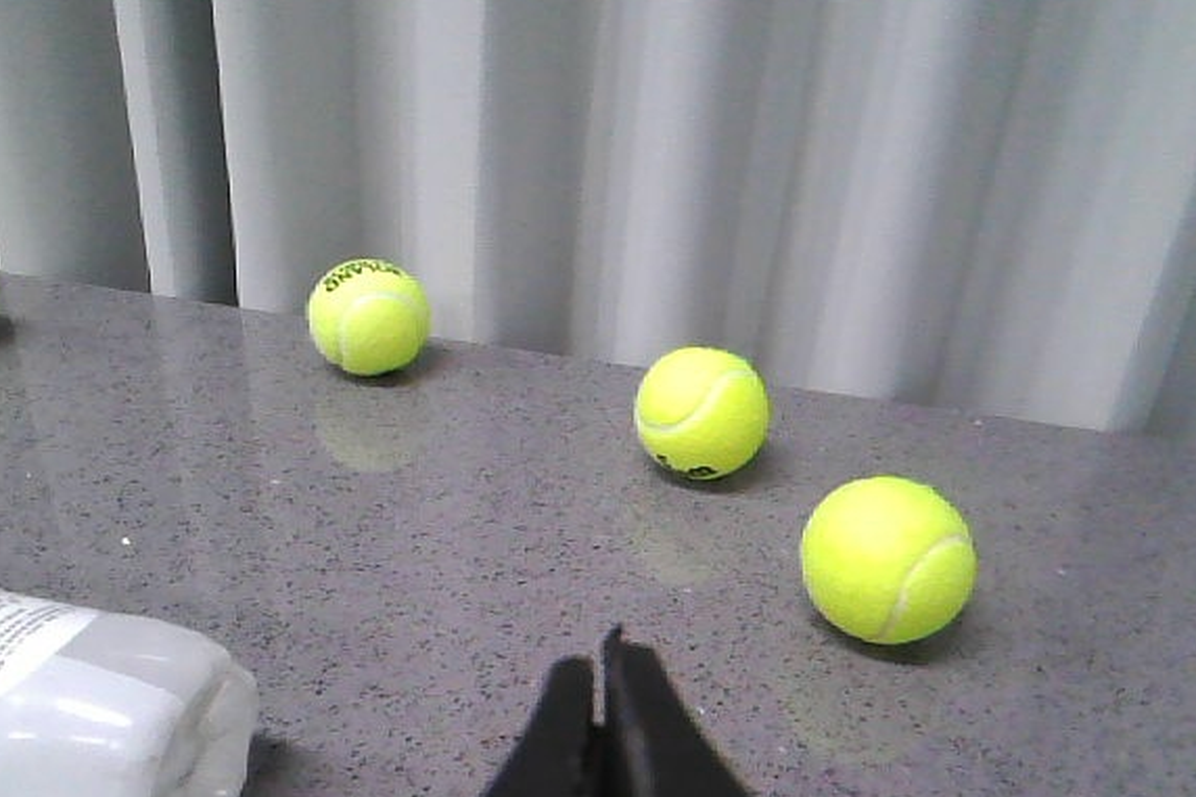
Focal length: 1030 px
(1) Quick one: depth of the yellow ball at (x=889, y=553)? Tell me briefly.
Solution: 39.0 centimetres from the camera.
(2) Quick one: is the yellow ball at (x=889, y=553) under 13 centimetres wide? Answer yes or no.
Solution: yes
